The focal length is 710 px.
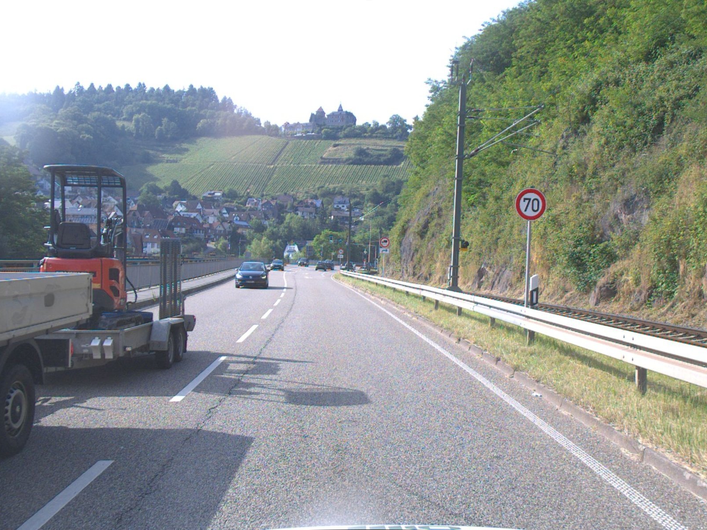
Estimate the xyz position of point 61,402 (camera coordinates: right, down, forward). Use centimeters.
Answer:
(-265, 119, 652)

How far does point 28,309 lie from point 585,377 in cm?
568

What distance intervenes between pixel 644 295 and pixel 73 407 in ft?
81.7

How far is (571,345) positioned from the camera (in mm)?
10784

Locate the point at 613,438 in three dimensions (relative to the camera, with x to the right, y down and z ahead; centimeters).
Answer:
(228, 145, 622)

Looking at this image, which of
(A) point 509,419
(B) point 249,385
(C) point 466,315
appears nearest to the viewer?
(A) point 509,419

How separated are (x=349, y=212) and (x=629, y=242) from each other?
160 ft

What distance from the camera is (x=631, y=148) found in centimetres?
3309

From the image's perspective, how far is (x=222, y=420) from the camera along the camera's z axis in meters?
6.91

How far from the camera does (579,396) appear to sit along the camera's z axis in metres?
7.33

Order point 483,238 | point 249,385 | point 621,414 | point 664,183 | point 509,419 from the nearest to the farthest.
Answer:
point 621,414 → point 509,419 → point 249,385 → point 664,183 → point 483,238

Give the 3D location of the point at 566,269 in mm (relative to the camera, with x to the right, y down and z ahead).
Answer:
(9777, 188, 32519)

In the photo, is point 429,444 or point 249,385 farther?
point 249,385

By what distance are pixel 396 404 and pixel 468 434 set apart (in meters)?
1.40

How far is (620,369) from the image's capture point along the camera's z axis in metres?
9.25

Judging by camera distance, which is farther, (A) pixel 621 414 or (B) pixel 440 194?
(B) pixel 440 194

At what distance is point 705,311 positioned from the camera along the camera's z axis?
22.2 m

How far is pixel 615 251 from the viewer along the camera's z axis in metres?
30.8

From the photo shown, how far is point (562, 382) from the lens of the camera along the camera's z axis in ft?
26.3

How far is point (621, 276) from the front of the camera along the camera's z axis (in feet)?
96.8

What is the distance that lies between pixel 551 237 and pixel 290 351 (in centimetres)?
2801

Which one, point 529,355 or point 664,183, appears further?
point 664,183

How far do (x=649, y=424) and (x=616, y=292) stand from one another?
25.5 m
